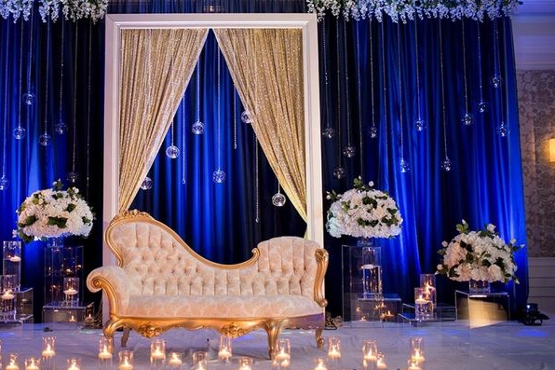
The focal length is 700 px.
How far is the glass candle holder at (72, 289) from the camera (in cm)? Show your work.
Endpoints: (71, 276), (71, 306)
Physical span ≈ 28.9 cm
Span in pixels = 306 − 276 = 30 px
Distance from the camera = focal length × physical span / span in pixels = 700 × 28.9 / 30 = 674.3 cm
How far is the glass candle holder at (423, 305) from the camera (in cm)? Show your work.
Endpoints: (423, 287), (423, 320)
Physical span ≈ 32.8 cm
Span in pixels = 320 − 287 = 33 px
Distance from the camera = focal length × physical span / span in pixels = 700 × 32.8 / 33 = 695.8 cm
